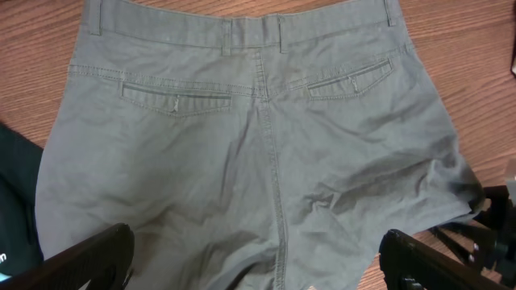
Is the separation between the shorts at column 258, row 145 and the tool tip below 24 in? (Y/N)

Y

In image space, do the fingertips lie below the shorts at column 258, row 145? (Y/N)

Y

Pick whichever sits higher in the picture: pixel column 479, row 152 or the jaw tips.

pixel column 479, row 152

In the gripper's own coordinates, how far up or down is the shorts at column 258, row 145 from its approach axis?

3.2 in down

